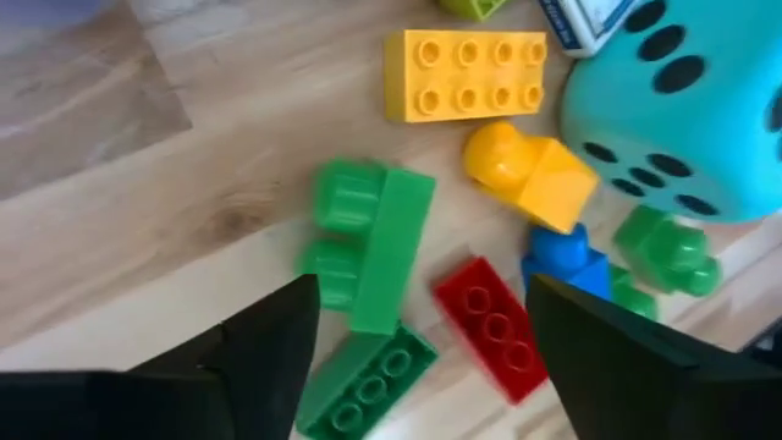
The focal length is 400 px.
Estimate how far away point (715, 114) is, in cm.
13.4
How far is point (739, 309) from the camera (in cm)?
35.8
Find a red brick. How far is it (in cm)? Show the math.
Pixel: (495, 330)
Endpoints: (456, 271), (537, 385)
Span in the image = √((537 − 456)² + (385 − 271)²) = 140 px
Actual span ≈ 6.4 cm
Distance = focal length × actual span ÷ span in the image = 400 × 6.4 ÷ 140 = 18.3 cm
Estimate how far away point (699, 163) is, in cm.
14.3
